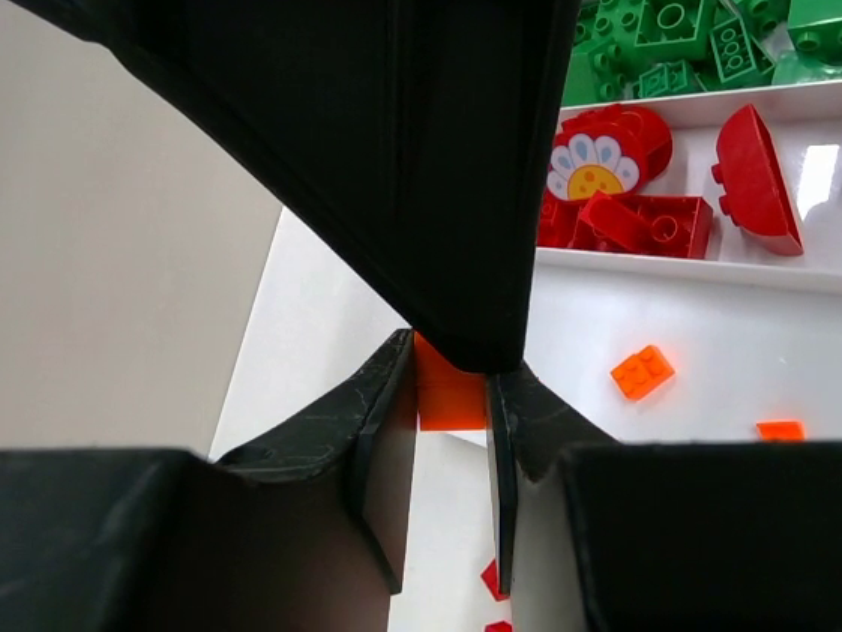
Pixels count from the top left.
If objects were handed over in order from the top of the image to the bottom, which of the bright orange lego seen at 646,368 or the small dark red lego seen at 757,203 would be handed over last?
The bright orange lego
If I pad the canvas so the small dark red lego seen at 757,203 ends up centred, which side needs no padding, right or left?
Left
